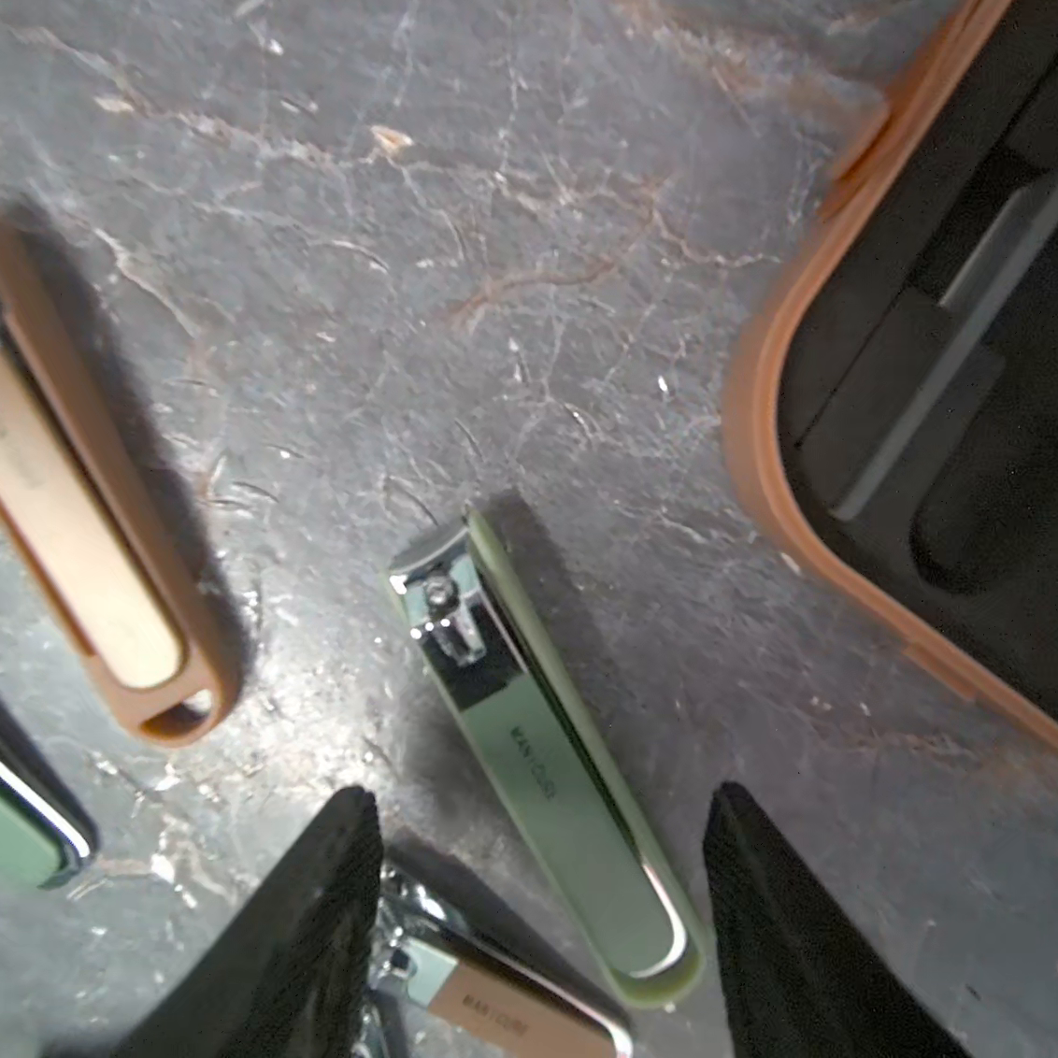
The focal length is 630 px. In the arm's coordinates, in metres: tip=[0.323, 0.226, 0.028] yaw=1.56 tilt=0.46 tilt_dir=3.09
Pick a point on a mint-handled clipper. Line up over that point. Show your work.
Mint-handled clipper: pixel (466, 607)
Where the gripper would land: (544, 796)
Gap right in the image ≈ -0.012 m
Gap up in the image ≈ 0.031 m
Image right, in the arm's axes = (cos(yaw), sin(yaw)) = (cos(1.56), sin(1.56)) = (0.011, 1.000)
Image up, in the arm's axes = (-sin(yaw), cos(yaw)) = (-1.000, 0.011)
Move = gap right × image right + gap up × image up = -0.012 × (0.011, 1.000) + 0.031 × (-1.000, 0.011) = (-0.031, -0.012) m
Target = tip + move = (0.323, 0.226) + (-0.031, -0.012) = (0.292, 0.214) m
Length of the move = √((-0.031)² + (-0.012)²) = 0.033 m
Lined up to begin with (within 0.02 m)? 0.033 ≥ 0.02, so no
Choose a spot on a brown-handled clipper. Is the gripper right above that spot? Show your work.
Brown-handled clipper: pixel (18, 406)
Where the gripper would land: (544, 796)
Gap right in the image ≈ -0.082 m
Gap up in the image ≈ 0.061 m
Image right, in the arm's axes = (cos(yaw), sin(yaw)) = (cos(1.56), sin(1.56)) = (0.011, 1.000)
Image up, in the arm's axes = (-sin(yaw), cos(yaw)) = (-1.000, 0.011)
Move = gap right × image right + gap up × image up = -0.082 × (0.011, 1.000) + 0.061 × (-1.000, 0.011) = (-0.062, -0.081) m
Target = tip + move = (0.323, 0.226) + (-0.062, -0.081) = (0.261, 0.145) m
Length of the move = √((-0.062)² + (-0.081)²) = 0.102 m
Lined up (within 0.02 m)? 0.102 ≥ 0.02, so no
